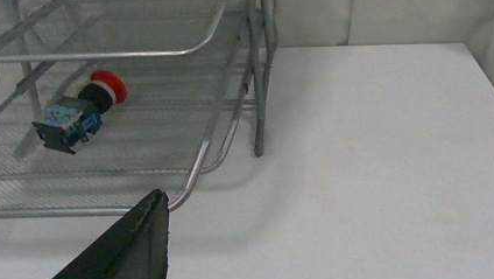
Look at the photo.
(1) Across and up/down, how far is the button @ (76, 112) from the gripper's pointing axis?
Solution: left by 213 millimeters, then down by 159 millimeters
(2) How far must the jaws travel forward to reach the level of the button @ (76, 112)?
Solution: 273 millimeters
